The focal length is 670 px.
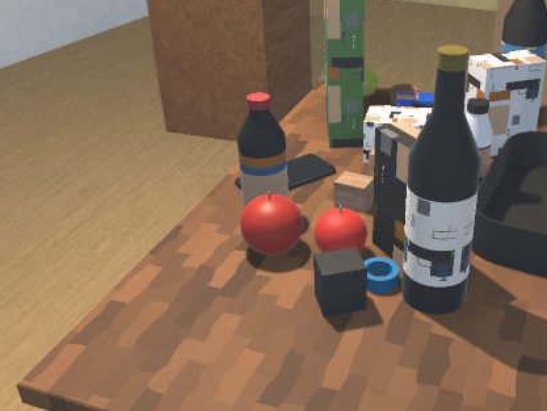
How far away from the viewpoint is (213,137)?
104.40 inches

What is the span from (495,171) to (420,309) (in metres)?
0.30

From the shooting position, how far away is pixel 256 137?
2.886 feet

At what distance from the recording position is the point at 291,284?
83.2cm

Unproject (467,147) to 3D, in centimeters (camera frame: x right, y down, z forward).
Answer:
(19.7, -5.9, 67.1)

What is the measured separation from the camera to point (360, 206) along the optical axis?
960 mm

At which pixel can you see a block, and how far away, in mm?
[340, 281], 753 mm

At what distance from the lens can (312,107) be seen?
1313 millimetres

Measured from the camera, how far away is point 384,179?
82.3 cm

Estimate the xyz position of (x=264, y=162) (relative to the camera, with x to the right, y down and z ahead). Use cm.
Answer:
(-1.2, -5.8, 89.2)

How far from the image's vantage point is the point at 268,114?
0.88m

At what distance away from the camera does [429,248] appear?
28.48 inches
